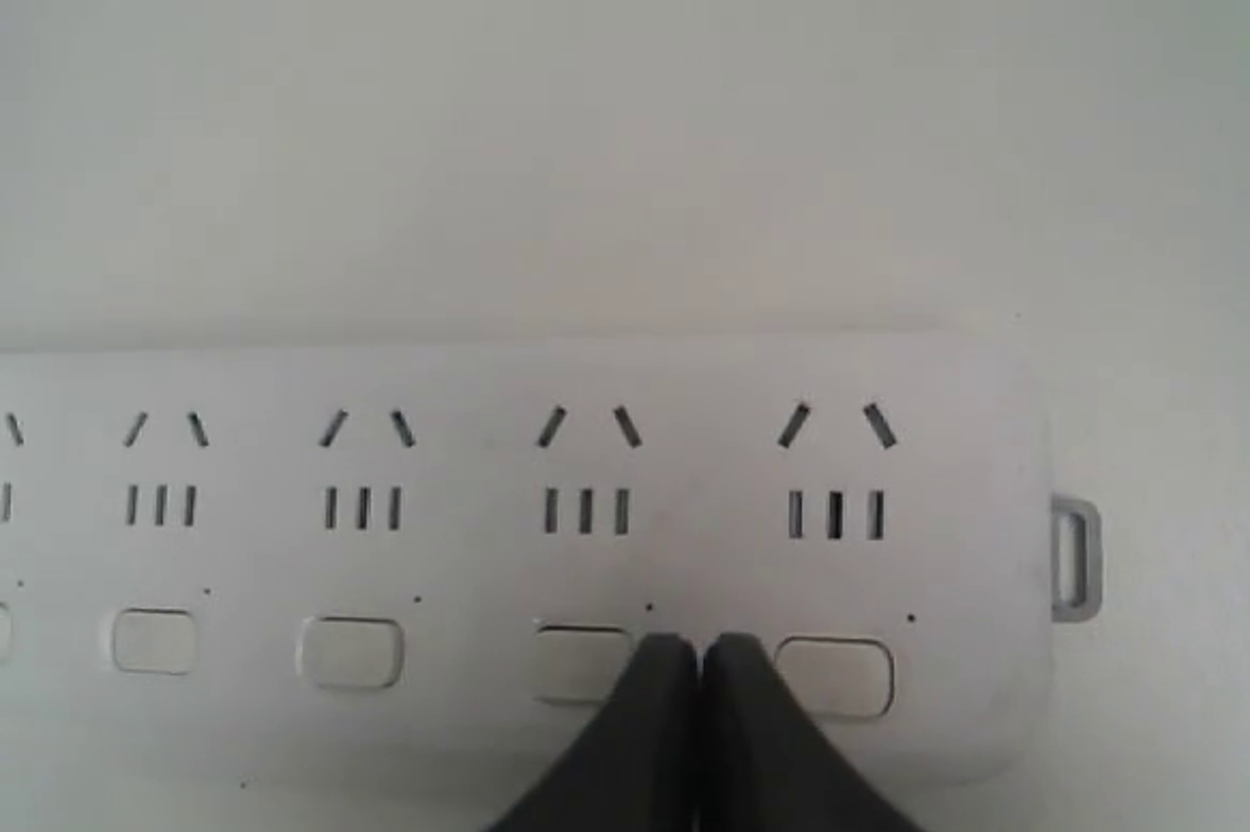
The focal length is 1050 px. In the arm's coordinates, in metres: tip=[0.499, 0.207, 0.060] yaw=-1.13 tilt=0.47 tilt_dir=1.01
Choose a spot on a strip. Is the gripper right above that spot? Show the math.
Strip: at (517, 558)
Where the gripper would land: (791, 674)
Gap right in the image ≈ -0.042 m
Gap up in the image ≈ 0.021 m
Image right, in the arm's axes = (cos(yaw), sin(yaw)) = (cos(-1.13), sin(-1.13)) = (0.427, -0.904)
Image up, in the arm's axes = (-sin(yaw), cos(yaw)) = (0.904, 0.427)
Move = gap right · image right + gap up · image up = -0.042 · (0.427, -0.904) + 0.021 · (0.904, 0.427) = (0.001, 0.047) m
Goal = tip + move = (0.499, 0.207) + (0.001, 0.047) = (0.500, 0.254) m
Length of the move = √(0.001² + 0.047²) = 0.047 m
Lined up (within 0.02 m)? 0.047 ≥ 0.02, so no
